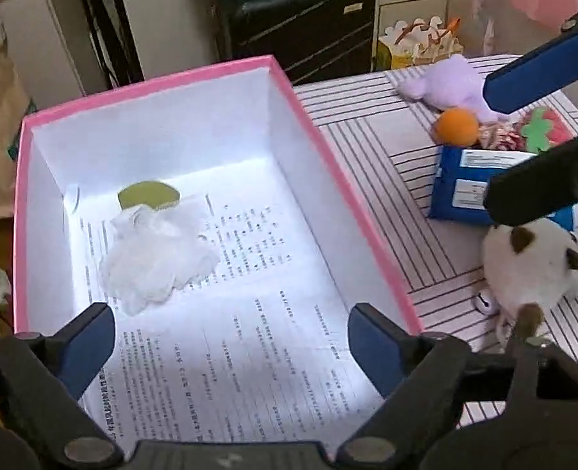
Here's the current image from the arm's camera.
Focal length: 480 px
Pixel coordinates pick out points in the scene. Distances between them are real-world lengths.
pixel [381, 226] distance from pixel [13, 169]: 888 mm.
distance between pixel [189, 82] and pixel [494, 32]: 1207 mm.
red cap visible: No.
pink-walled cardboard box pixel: [369, 227]
